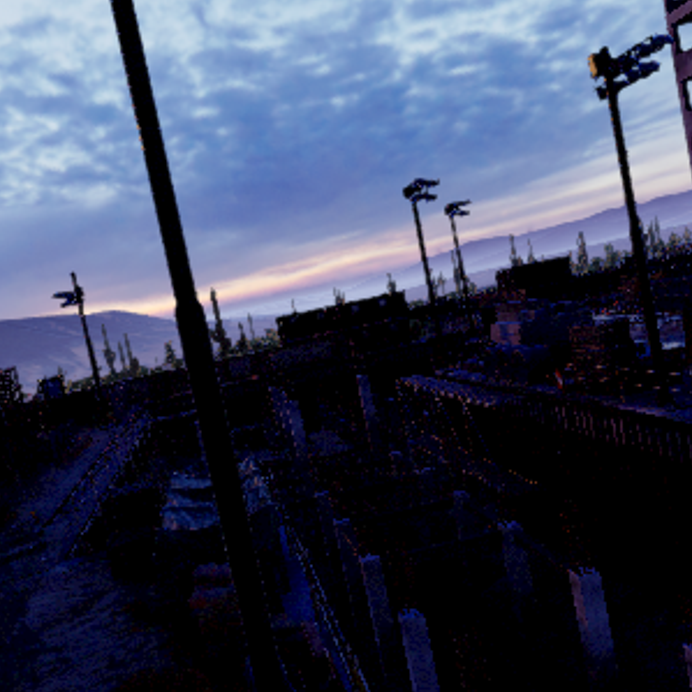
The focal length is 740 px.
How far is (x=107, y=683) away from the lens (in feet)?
39.3

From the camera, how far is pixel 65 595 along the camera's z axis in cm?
1675

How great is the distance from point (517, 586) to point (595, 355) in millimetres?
8978

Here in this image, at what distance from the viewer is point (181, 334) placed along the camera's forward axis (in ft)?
27.3

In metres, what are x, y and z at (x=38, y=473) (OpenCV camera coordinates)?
(-16.11, 6.67, 36.72)

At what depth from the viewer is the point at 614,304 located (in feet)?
214

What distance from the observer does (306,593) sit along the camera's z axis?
47.3 feet

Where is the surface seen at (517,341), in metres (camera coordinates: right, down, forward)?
(8.89, -0.15, 40.98)

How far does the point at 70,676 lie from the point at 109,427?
4047cm

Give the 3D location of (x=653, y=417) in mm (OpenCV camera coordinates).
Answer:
(9334, 2282, 24088)

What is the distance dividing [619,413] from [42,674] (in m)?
20.0

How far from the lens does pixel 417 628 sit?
20.0m

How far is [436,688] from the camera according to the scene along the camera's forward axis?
20.2 m

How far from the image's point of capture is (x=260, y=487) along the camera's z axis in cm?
1620

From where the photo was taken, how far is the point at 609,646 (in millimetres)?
21120
